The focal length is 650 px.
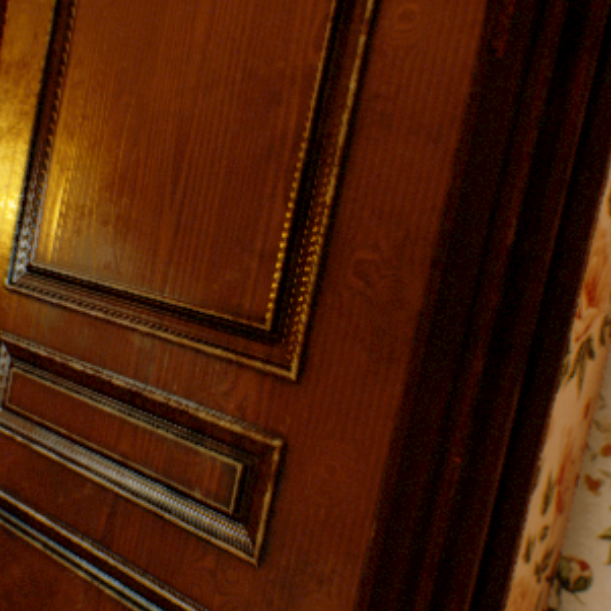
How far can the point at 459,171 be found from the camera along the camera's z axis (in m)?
1.15

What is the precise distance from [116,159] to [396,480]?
90 cm

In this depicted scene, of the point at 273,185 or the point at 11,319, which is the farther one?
the point at 11,319

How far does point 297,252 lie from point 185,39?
0.54 m

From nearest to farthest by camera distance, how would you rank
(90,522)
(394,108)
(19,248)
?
(394,108) → (90,522) → (19,248)

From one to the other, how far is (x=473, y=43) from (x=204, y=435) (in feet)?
2.86

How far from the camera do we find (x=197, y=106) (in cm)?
133

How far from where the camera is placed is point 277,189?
4.08 ft

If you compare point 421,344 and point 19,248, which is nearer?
point 421,344

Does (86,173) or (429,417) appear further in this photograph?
(86,173)

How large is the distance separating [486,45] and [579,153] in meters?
0.26

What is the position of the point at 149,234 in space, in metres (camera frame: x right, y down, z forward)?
(-0.35, -0.16, 1.38)

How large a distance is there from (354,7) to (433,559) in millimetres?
995

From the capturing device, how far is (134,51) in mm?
1410

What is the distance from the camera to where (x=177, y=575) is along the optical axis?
4.37 feet

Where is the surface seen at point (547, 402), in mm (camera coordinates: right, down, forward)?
(413, 170, 1237)

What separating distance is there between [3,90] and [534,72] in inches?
50.9

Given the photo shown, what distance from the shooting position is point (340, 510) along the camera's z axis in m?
1.18

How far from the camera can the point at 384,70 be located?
45.9 inches

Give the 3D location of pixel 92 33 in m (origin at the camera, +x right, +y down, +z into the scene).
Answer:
(-0.51, -0.65, 1.47)

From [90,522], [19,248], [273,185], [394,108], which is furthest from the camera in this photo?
[19,248]

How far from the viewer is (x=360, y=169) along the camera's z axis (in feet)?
3.88

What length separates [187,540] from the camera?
1.32 m
